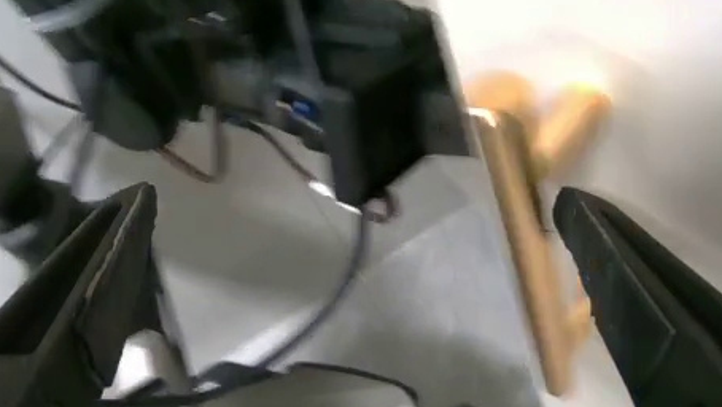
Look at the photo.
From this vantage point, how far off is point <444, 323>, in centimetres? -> 83.0
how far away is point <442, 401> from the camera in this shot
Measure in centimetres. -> 76.7
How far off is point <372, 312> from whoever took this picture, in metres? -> 0.894
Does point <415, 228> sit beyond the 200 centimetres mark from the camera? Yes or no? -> No.
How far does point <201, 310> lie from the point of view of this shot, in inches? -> 33.9
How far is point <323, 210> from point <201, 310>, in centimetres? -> 27.6
